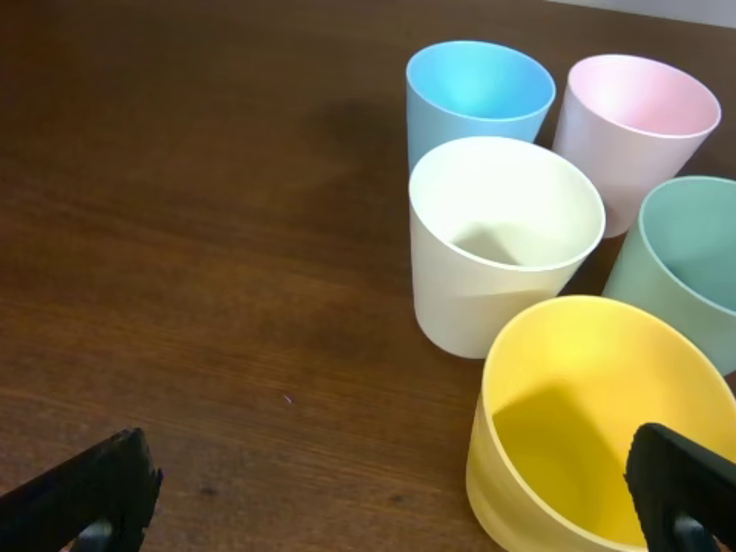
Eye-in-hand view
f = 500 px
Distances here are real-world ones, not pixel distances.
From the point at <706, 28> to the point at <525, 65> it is 38.1cm.
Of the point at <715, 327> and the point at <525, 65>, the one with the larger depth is the point at <525, 65>.
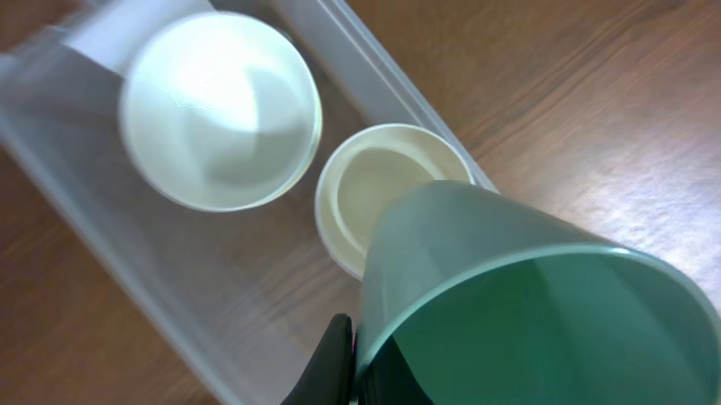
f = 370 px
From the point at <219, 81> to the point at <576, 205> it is 28.8cm.
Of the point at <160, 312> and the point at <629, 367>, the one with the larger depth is the point at <160, 312>.
